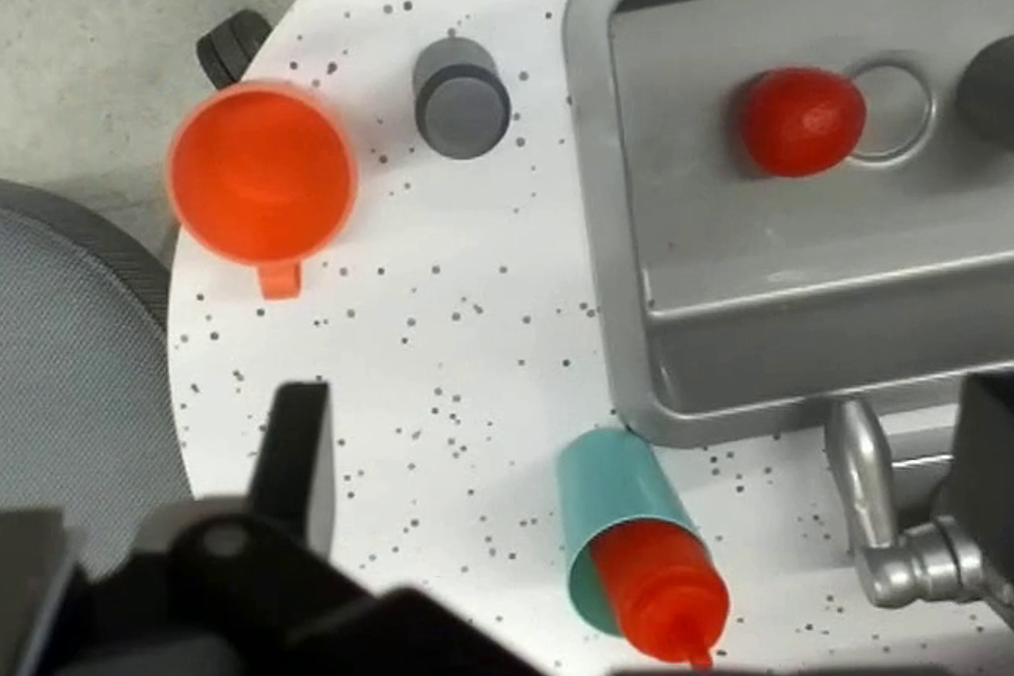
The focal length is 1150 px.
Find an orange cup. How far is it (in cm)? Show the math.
Position in the image: (262, 168)
Edges: (191, 114), (335, 235)
Apparent size = √((335 − 191)² + (235 − 114)²) = 188 px
Actual size ≈ 5.6 cm
Distance = focal length × actual size / apparent size = 1150 × 5.6 / 188 = 34.3 cm
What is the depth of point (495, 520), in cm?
44.3
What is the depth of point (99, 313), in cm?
50.8
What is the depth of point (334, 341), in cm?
41.5
